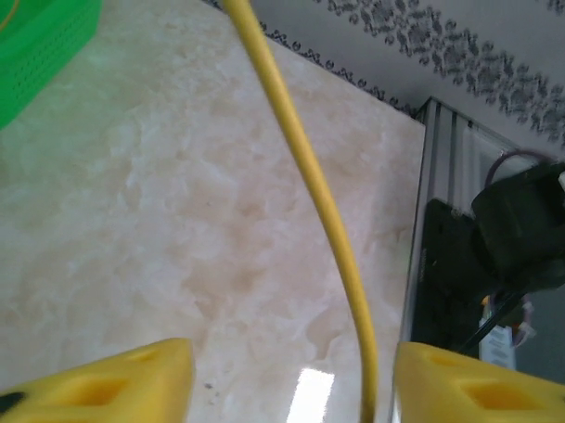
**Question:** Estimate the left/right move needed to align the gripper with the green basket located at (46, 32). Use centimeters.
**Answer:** 16.4 left

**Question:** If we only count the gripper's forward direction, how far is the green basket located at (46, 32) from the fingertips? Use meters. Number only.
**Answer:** 0.201

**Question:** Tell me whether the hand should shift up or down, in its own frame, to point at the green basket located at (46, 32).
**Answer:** up

